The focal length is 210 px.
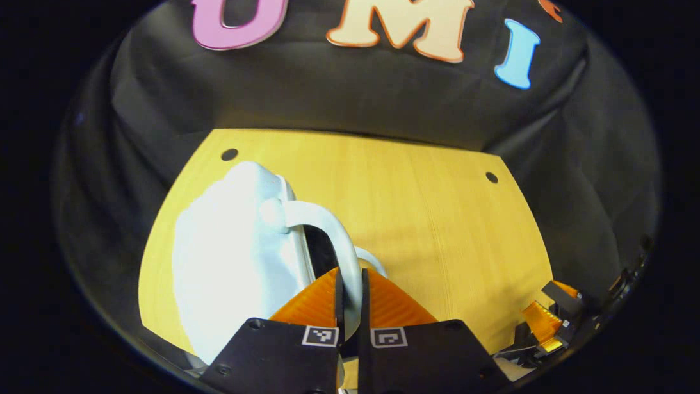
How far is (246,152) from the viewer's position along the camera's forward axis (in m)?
0.521

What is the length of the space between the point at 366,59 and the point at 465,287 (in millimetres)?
625

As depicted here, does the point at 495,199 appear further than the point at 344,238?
Yes

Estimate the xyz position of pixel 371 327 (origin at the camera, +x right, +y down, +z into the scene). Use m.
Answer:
(0.009, 0.067, 0.075)

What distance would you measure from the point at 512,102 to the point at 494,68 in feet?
0.519

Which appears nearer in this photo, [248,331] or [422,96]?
[248,331]

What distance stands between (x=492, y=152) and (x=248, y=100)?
0.864 meters

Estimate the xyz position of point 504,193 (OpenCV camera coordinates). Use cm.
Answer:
(52.3, -1.0, 55.0)

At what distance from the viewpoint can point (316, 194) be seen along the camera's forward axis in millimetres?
465

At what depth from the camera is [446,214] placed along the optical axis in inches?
18.55

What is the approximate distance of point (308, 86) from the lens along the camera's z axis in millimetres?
439

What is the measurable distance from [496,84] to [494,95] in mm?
42

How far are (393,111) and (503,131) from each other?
0.424 metres

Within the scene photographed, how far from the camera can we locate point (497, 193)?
54.3 cm

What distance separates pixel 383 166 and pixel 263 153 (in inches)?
13.23

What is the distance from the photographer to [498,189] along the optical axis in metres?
0.554

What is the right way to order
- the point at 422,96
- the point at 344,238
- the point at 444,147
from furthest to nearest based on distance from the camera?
the point at 444,147 → the point at 422,96 → the point at 344,238

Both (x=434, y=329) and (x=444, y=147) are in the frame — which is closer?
(x=434, y=329)

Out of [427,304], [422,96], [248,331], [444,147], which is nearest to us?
[248,331]

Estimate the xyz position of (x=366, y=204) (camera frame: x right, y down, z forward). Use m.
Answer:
(0.036, 0.018, 0.466)

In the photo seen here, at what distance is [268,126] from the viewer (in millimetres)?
564

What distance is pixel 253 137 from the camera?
1.851 feet

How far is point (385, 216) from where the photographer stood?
450 mm
